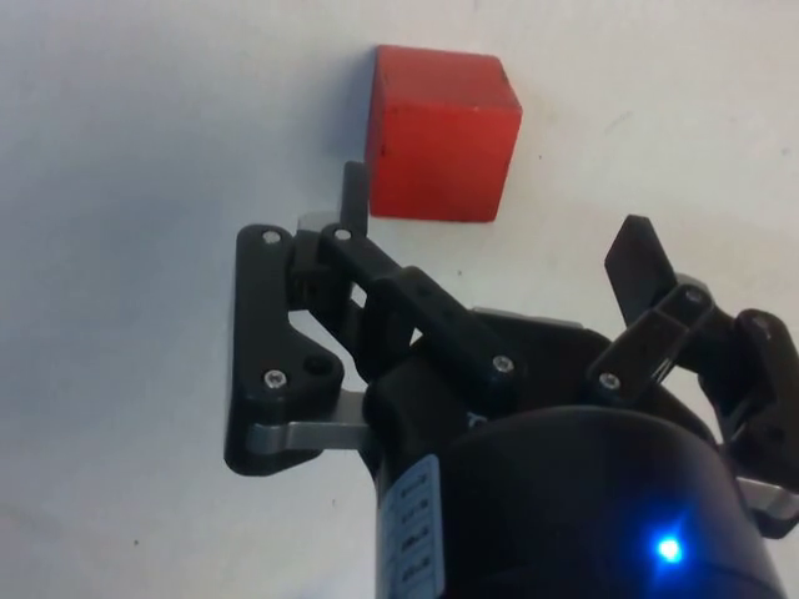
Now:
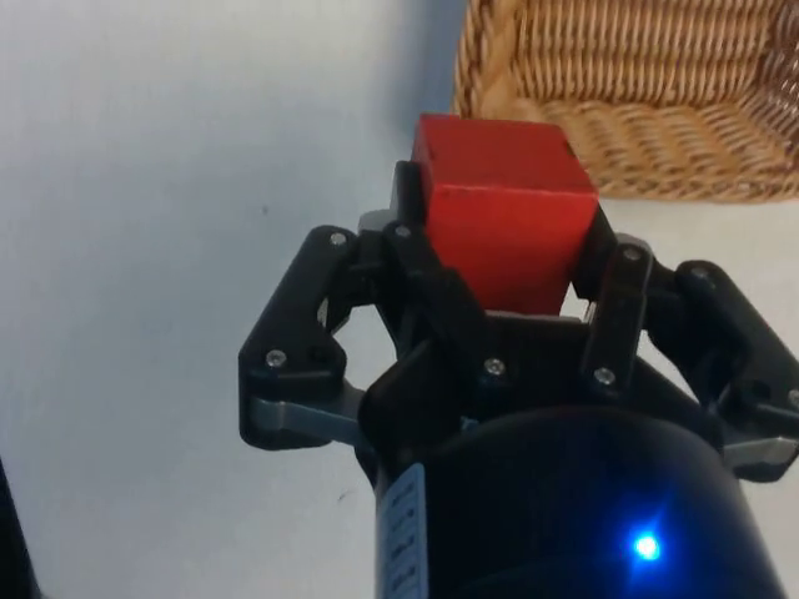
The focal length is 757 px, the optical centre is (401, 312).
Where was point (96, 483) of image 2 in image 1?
[26, 287]
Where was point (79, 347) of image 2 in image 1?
[33, 65]
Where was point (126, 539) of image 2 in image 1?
[57, 373]
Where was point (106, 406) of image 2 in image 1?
[61, 171]
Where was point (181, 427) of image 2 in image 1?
[167, 225]
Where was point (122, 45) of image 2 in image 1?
out of view
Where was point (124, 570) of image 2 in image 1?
[45, 414]
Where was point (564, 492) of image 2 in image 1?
on the gripper
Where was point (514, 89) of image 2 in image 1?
out of view
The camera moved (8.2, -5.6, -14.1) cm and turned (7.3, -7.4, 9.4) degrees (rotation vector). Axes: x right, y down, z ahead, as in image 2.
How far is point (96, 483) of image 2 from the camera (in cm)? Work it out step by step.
Match in image 1: (26, 287)
Lens distortion: small
Without the rotation = (26, 287) rotated by (-7.3, 7.4, -9.4) degrees = (147, 433)
Shift in x = 147 − 96 = 51 px
Pixels from centre = 147 − 401 = -254 px
Depth = (focal length × move right − pixels from centre × move ahead) ÷ shift = (757 × 8.2 − (-254) × (-14.1)) ÷ 51 = (6207.4 − 3581.4) ÷ 51 = 2626 ÷ 51 = 51.5 cm
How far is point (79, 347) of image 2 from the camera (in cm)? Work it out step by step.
Match in image 1: (33, 65)
Lens distortion: small
Without the rotation = (33, 65) rotated by (-7.3, 7.4, -9.4) degrees = (131, 228)
Shift in y = 228 − 347 = -119 px
Pixels from centre = 228 − 312 = -84 px
Depth = (focal length × move down − pixels from centre × move ahead) ÷ shift = (757 × (-5.6) − (-84) × (-14.1)) ÷ (-119) = (-4239.2 − 1184.4) ÷ (-119) = -5423.6 ÷ (-119) = 45.6 cm
